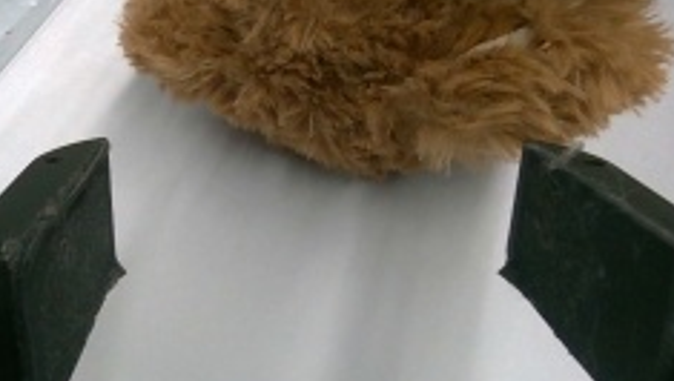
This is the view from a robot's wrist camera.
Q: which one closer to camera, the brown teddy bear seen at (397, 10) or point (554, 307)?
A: point (554, 307)
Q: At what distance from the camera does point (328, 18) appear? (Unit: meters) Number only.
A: 0.146
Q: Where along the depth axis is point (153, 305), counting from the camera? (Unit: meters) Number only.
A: 0.191
